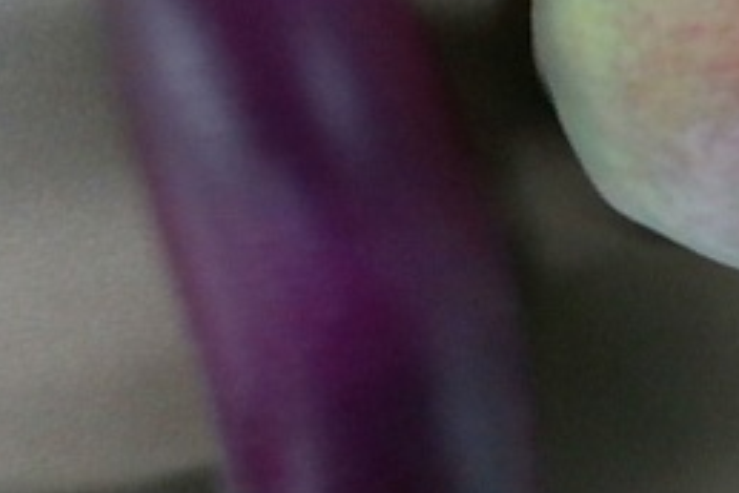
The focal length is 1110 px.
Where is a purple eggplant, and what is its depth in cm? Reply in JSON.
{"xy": [327, 422], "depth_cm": 12.0}
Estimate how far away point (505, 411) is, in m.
0.133
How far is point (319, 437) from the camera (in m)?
0.121
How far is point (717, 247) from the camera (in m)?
0.126
